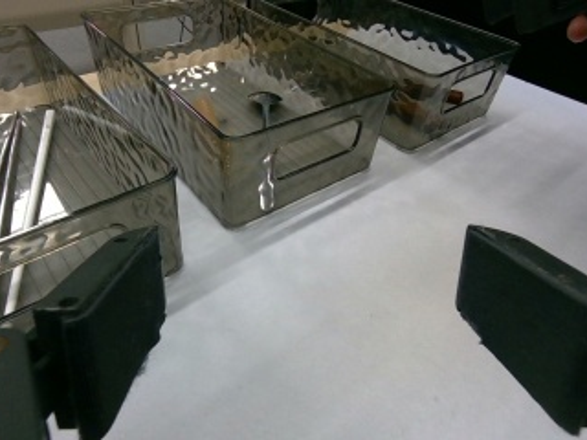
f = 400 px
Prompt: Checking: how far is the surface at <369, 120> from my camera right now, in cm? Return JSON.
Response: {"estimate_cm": 30.6}

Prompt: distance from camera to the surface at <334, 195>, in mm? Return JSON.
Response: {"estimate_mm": 324}

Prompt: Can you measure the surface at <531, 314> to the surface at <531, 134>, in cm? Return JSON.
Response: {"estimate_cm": 43.3}

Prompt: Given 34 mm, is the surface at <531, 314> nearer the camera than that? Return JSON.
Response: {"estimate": false}

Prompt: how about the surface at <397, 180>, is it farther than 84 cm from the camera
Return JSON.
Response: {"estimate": false}

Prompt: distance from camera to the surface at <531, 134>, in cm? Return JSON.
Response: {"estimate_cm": 43.3}

